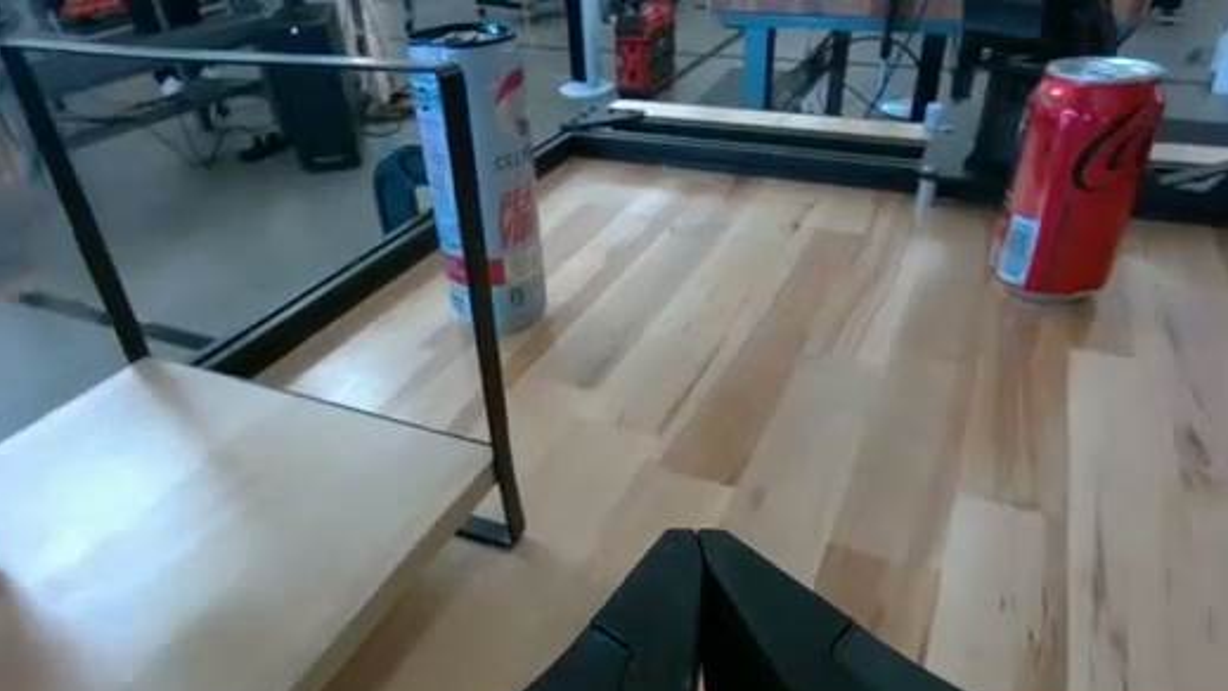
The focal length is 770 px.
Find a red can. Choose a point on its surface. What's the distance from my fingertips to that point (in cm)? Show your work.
Where the fingertips would meet: at (701, 567), depth ≈ 11.0 cm
Red can: at (1094, 102), depth ≈ 38.3 cm
Ahead = object depth − fingertip depth = 38.3 − 11.0 = 27.3 cm
Right of the fingertips ≈ 22.4 cm
Down from the fingertips ≈ -18.6 cm
Straight-line distance = √(ahead² + right² + down²) = √(27.3² + 22.4² + (-18.6)²) = 39.9 cm
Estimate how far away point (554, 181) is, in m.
0.65
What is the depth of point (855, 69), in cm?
286.2
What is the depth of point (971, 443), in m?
0.35
